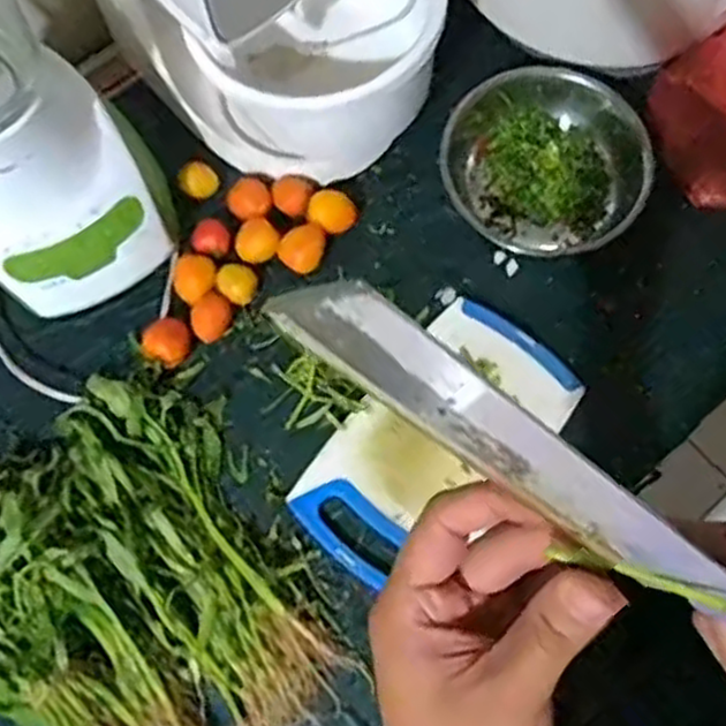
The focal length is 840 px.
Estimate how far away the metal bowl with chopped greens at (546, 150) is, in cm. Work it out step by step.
Endpoints: (439, 161), (655, 161)
Actual size: about 19.1 cm
Size in pixels = 655 - 439 = 216 px
Depth = focal length * actual size / size in pixels = 840 * 19.1 / 216 = 74.3 cm
